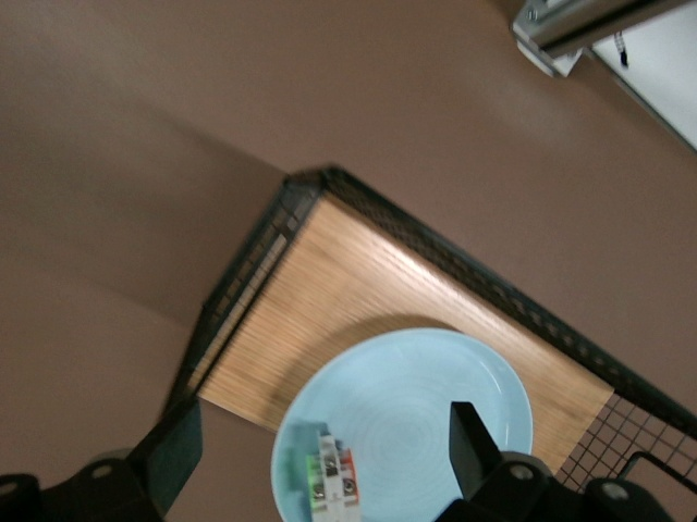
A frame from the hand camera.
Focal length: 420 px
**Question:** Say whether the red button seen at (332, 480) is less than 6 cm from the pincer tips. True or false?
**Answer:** false

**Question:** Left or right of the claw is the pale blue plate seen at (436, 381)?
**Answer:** right

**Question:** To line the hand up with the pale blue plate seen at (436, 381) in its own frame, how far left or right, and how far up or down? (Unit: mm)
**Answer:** right 68 mm / down 29 mm

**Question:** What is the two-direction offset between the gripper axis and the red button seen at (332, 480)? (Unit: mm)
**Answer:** left 2 mm / down 81 mm

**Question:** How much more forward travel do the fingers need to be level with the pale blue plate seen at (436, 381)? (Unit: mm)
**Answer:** 125 mm

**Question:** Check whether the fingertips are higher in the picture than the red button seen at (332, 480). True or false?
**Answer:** true

